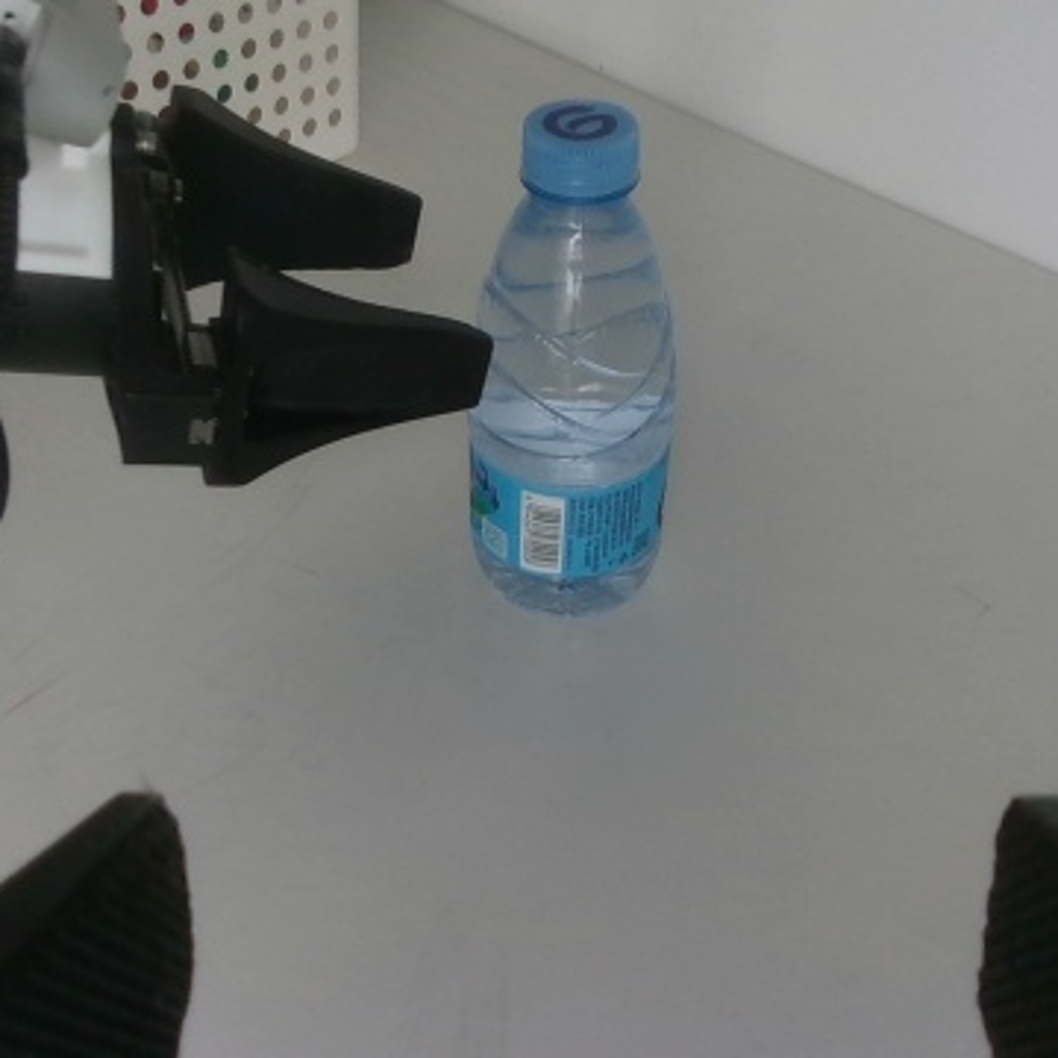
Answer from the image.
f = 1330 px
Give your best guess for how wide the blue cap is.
From the image, the width of the blue cap is estimated at 3.1 centimeters.
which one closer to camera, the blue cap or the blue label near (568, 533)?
Measured from the camera, the closer of the blue cap and the blue label near (568, 533) is the blue cap.
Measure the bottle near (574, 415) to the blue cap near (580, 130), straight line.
The distance of the bottle near (574, 415) from the blue cap near (580, 130) is about 8.3 centimeters.
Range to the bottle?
Relative to the camera, the bottle sits at a depth of 39.6 centimeters.
